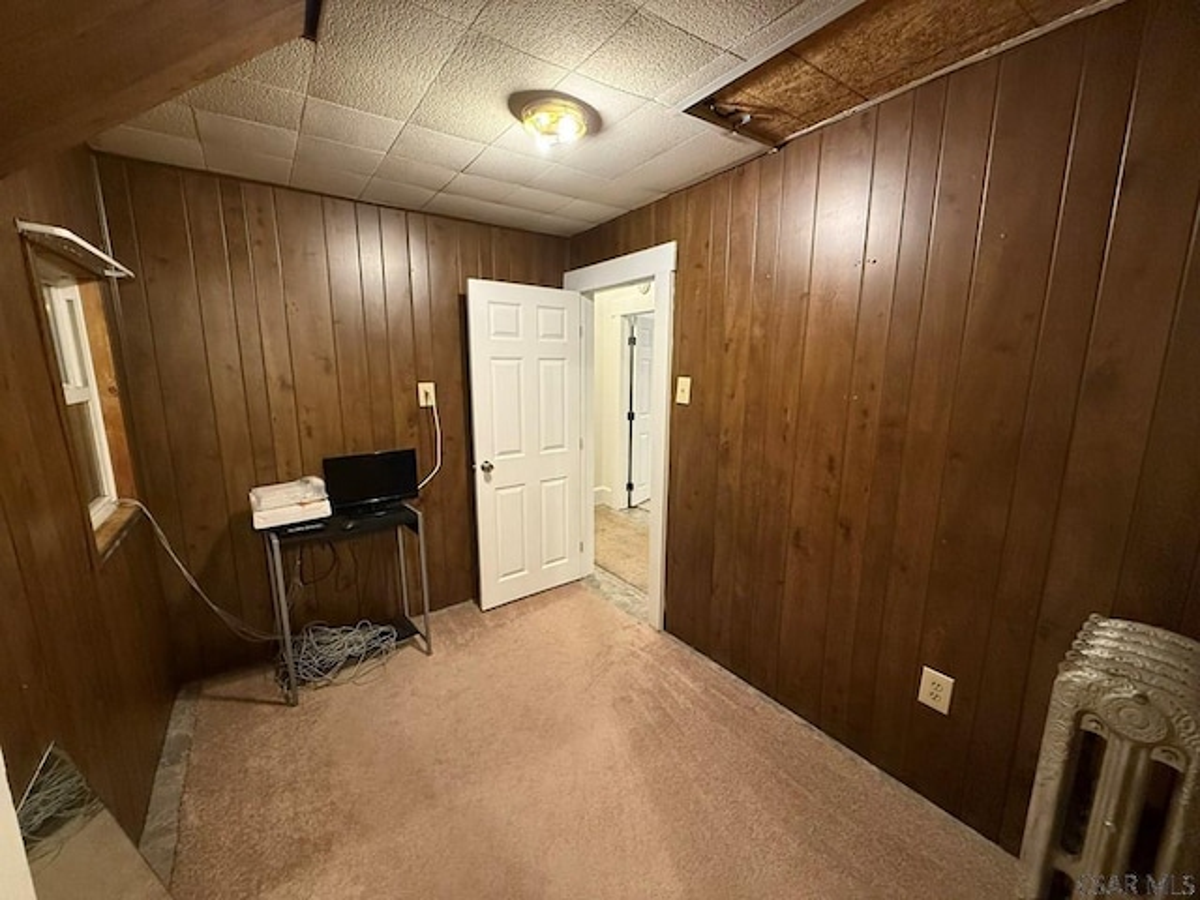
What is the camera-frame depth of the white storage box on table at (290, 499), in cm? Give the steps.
Opposite edges: (250, 510), (327, 494)
Real size across the view ≈ 34.3 cm
Size in the image = √((327 − 250)² + (510 − 494)²) = 79 px
Focal length ≈ 470 px
Distance from the camera = focal length × real size / size in the image = 470 × 34.3 / 79 = 204.1 cm
